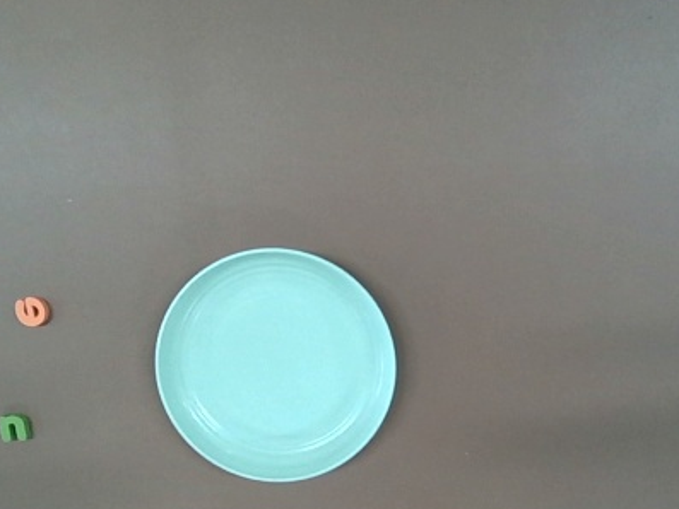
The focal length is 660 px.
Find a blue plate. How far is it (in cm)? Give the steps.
Location: (277, 359)
Opposite edges: (156, 364), (394, 364)
Size in pixels = 394 - 156 = 238 px
Physical size ≈ 19.7 cm
Depth = focal length * physical size / size in pixels = 660 * 19.7 / 238 = 54.6 cm
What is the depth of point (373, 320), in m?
0.536
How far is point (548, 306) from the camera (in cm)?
54.6
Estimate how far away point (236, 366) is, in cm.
56.4
